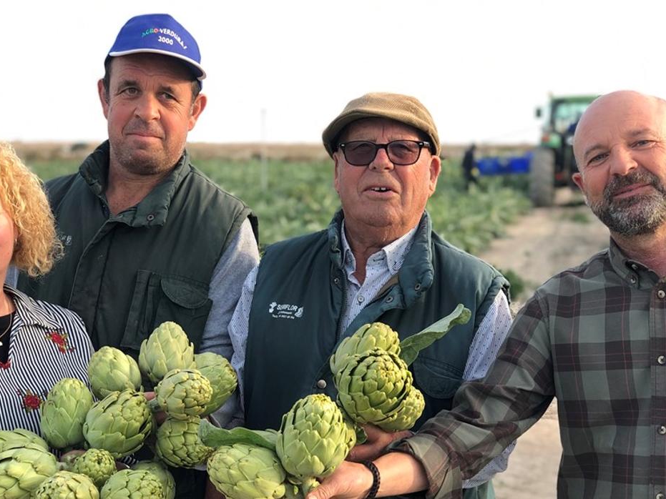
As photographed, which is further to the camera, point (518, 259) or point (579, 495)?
point (518, 259)

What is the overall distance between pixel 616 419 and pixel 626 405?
6 cm

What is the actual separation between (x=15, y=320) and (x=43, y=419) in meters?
0.48

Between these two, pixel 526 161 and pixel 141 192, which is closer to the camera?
pixel 141 192

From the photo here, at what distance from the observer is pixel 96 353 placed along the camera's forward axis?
2.80m

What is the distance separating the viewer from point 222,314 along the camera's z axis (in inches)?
141

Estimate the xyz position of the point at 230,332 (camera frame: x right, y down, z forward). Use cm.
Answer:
(-40, 33, 351)

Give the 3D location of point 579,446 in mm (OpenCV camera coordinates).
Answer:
(827, 663, 3032)

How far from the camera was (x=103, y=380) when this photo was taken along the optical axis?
2.72 m

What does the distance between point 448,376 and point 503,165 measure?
22300 mm

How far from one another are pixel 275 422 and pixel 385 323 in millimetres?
582

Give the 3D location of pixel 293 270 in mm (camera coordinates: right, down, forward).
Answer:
(-151, 81, 3428)

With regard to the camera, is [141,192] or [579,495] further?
[141,192]

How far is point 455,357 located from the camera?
10.2 ft

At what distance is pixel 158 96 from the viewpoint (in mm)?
3594

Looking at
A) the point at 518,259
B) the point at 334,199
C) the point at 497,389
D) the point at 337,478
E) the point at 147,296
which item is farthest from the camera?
the point at 334,199

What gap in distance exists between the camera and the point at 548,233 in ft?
60.9

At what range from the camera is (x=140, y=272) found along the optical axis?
358 centimetres

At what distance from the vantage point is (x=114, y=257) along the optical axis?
3618mm

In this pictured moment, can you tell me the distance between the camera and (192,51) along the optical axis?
3.60 m

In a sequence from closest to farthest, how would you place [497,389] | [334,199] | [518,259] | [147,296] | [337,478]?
[337,478], [497,389], [147,296], [518,259], [334,199]

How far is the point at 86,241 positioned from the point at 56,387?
3.64 feet

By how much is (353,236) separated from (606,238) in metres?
15.1
